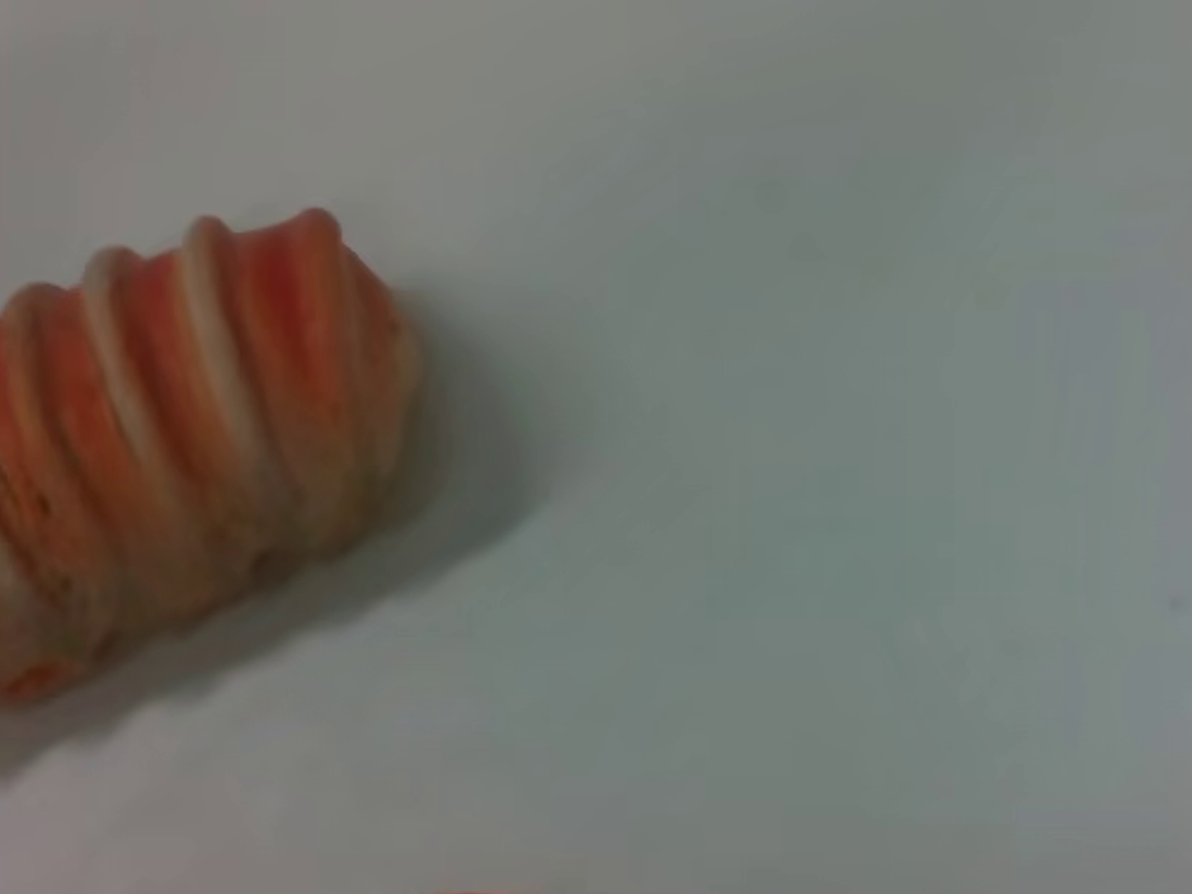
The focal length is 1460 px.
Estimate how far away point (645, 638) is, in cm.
24.5
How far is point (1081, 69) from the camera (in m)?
0.274
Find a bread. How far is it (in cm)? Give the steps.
Pixel: (180, 422)
Endpoints: (60, 288), (209, 609)
Span in pixels = √((209 - 60)² + (609 - 288)²) = 354 px
Real span ≈ 5.8 cm
Distance from the camera = focal length · real span / span in pixels = 1460 · 5.8 / 354 = 23.9 cm
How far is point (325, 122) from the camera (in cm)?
29.7
